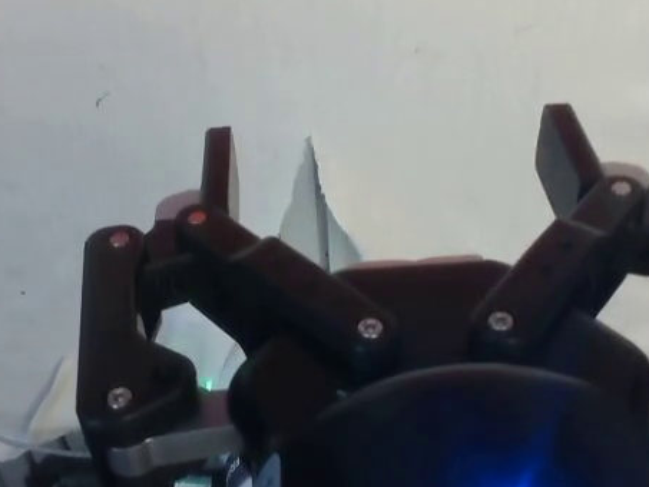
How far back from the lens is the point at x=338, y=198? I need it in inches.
The point at x=338, y=198 sits about 27.0 inches away.
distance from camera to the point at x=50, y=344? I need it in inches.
That's 30.6 inches.
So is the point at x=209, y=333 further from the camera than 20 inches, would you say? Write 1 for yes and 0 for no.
1
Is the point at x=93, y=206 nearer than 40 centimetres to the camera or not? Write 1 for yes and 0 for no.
0
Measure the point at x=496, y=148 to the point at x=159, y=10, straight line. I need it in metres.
Best guess: 0.275 metres.
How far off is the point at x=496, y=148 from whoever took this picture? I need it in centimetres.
Looks like 68.1 centimetres.
